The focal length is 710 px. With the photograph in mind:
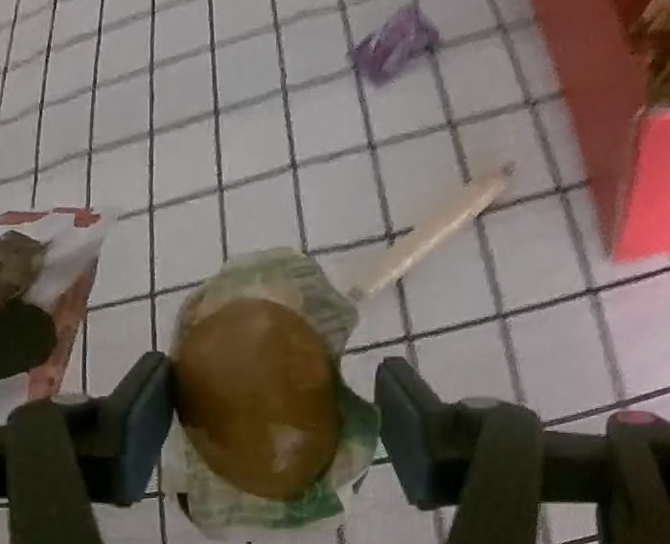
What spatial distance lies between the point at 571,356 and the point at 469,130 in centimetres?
11.4

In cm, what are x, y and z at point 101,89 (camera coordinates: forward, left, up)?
(39.5, 13.7, 10.6)

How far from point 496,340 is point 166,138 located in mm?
201

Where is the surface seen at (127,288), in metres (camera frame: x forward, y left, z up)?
(0.336, 0.100, -0.009)

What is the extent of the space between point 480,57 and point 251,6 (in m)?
0.139

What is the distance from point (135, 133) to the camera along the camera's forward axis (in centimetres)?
37.3

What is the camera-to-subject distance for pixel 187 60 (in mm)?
385

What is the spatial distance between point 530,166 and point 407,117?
0.211ft

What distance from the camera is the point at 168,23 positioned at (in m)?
0.401

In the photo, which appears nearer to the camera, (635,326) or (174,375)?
(174,375)

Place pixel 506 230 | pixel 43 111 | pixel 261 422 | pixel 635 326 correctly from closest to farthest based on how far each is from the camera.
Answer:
pixel 261 422
pixel 635 326
pixel 506 230
pixel 43 111

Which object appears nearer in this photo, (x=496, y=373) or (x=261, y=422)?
(x=261, y=422)

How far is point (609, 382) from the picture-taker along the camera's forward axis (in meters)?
0.262

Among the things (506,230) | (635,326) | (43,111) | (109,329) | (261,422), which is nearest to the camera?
(261,422)

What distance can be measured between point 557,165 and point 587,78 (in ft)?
0.189

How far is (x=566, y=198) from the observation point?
0.295 meters

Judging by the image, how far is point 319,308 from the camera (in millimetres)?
142

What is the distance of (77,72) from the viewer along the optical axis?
16.02 inches

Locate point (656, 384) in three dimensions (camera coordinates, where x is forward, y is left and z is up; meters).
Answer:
(0.256, -0.124, -0.045)

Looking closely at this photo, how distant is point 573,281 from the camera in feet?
0.922

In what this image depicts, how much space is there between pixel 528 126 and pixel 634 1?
75mm

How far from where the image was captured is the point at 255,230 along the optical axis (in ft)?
1.082

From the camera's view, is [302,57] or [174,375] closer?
[174,375]
